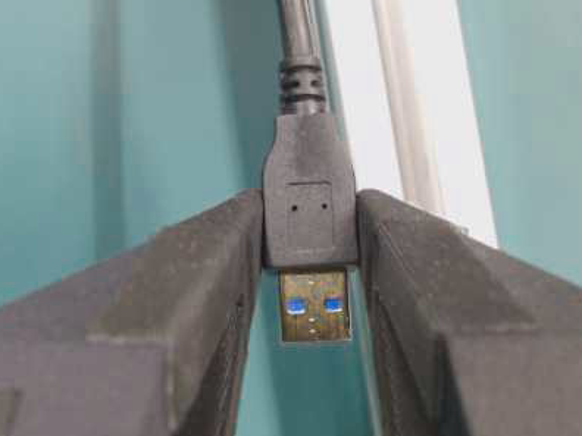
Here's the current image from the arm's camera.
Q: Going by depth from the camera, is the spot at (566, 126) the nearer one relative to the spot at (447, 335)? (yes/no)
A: no
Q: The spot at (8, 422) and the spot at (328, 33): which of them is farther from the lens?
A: the spot at (328, 33)
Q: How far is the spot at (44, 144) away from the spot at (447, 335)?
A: approximately 15.9 cm
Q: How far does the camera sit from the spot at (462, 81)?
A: approximately 19.6 cm
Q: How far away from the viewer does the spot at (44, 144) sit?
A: approximately 22.1 cm
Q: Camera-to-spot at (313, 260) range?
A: approximately 14.1 cm
